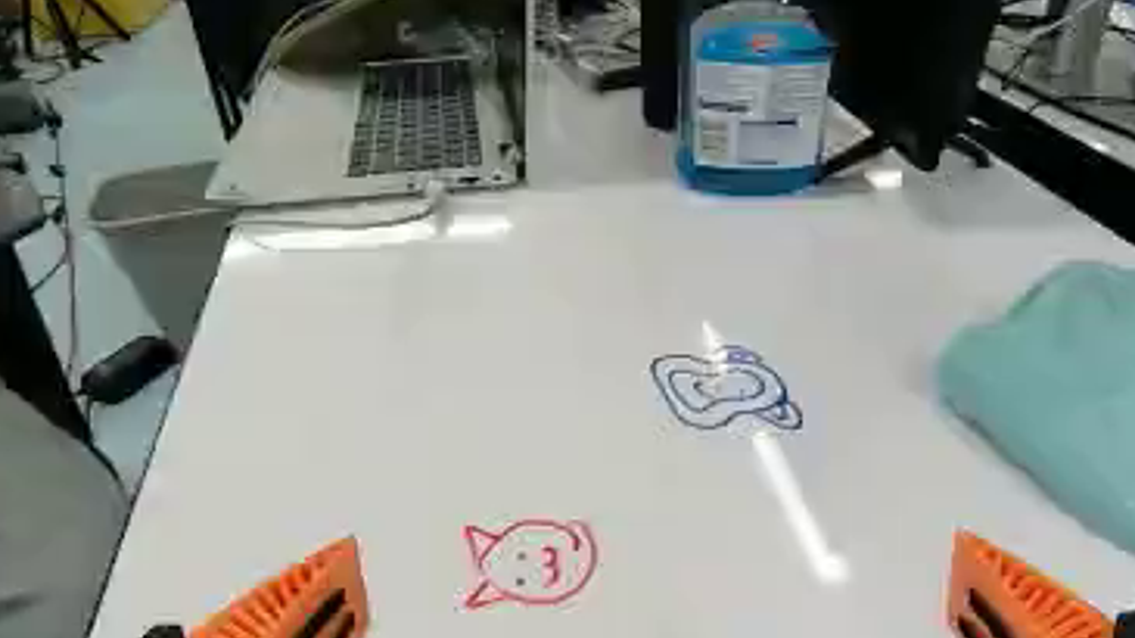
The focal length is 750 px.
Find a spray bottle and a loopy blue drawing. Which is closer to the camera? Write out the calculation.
Spray bottle: pixel (754, 85), depth ~ 50.9 cm
Loopy blue drawing: pixel (719, 390), depth ~ 38.2 cm
Comparison: 38.2 < 50.9
Answer: loopy blue drawing
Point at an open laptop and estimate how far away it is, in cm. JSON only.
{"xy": [415, 119], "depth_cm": 63.1}
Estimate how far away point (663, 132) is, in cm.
65.6
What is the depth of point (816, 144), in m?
0.545
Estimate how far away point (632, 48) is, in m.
0.782
